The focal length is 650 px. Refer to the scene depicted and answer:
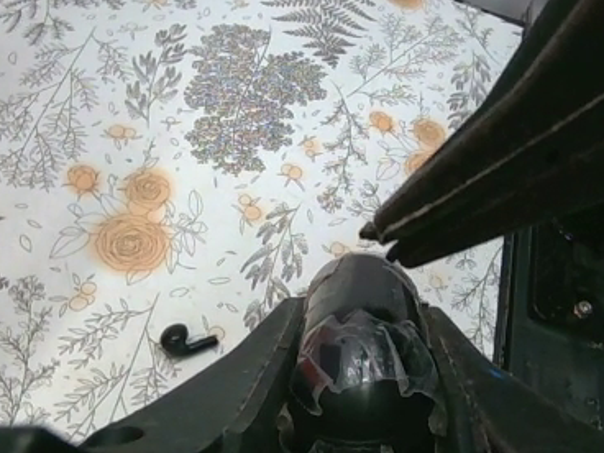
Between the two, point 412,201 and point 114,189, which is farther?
point 114,189

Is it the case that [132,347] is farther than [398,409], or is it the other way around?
[132,347]

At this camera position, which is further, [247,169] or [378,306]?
[247,169]

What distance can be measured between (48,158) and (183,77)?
116 mm

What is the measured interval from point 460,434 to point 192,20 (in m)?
0.497

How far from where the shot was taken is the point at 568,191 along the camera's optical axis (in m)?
0.083

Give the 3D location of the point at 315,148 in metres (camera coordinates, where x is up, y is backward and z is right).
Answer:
(0.057, -0.472, 0.011)

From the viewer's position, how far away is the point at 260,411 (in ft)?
0.281

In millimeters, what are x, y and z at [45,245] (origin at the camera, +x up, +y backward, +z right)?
(-11, -386, -147)

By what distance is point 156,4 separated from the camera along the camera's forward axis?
0.524m

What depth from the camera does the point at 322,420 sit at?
94 mm

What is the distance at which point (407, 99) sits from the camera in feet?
1.714

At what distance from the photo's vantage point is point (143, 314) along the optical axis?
373mm

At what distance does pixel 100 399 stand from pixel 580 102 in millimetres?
316

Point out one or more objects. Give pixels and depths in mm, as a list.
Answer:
- earbud (176, 340): 356 mm

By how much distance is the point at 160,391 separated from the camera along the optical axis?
35.0cm

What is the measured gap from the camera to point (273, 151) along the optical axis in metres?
0.461

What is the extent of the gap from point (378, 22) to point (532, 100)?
0.521m
